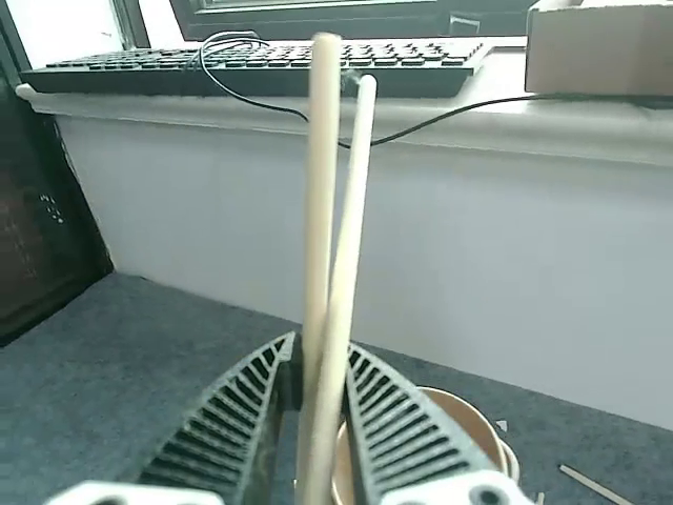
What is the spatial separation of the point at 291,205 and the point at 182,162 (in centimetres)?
14.1

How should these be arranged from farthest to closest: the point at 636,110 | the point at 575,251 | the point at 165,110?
1. the point at 165,110
2. the point at 575,251
3. the point at 636,110

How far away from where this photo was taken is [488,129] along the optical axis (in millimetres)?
318

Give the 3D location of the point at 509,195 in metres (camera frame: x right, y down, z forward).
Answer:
(0.122, -0.044, 0.364)

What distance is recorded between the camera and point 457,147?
1.183ft

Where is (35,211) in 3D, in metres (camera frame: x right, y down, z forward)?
(-0.385, -0.050, 0.582)

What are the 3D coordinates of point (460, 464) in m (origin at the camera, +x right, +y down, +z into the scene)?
(0.019, 0.037, 0.082)

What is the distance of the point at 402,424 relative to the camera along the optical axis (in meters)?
0.09

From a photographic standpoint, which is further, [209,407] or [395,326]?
[395,326]

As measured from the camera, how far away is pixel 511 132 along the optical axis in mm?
311

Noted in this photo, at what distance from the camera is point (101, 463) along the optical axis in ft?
1.38

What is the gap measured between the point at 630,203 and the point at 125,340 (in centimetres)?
52.8

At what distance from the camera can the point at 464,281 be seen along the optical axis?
1.400ft

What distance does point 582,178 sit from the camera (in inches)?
13.06

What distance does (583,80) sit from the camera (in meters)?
0.29

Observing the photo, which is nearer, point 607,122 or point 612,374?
point 607,122

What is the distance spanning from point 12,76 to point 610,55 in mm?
593

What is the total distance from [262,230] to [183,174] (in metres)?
0.11

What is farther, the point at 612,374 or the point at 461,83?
the point at 612,374

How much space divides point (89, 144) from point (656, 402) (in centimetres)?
65.6

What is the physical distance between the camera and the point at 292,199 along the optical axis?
47.3cm

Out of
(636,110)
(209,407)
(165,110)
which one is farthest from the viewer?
(165,110)

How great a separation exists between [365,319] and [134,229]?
342 millimetres
